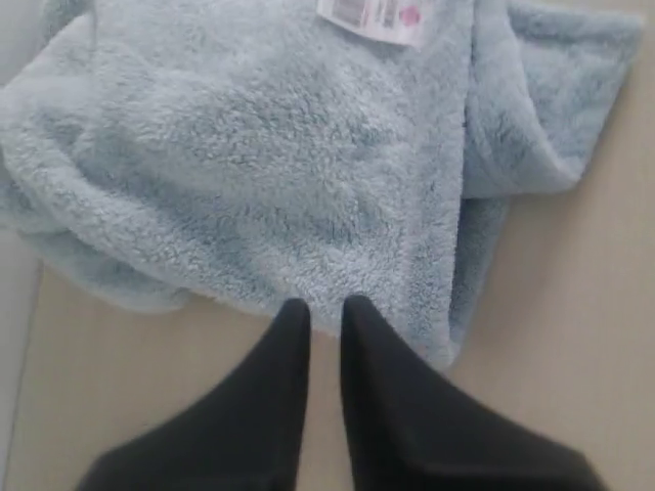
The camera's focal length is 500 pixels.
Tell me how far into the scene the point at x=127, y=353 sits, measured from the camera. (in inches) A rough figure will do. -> Approx. 11 inches.
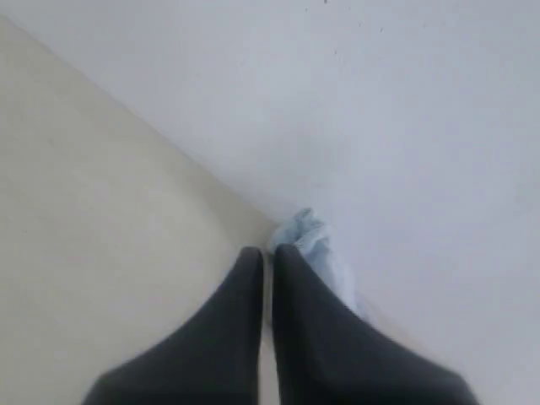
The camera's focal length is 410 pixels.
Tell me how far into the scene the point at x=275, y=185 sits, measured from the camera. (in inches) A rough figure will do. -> Approx. 28 inches.
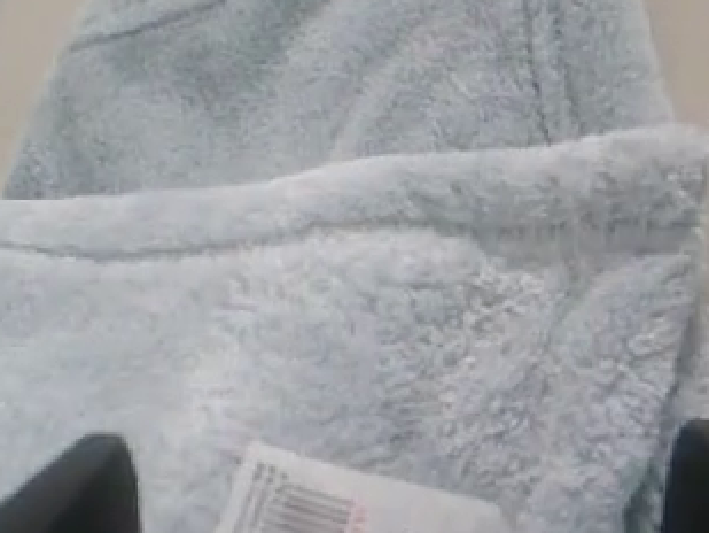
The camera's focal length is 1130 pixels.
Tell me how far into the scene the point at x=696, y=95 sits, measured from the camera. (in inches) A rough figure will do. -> Approx. 8 inches.
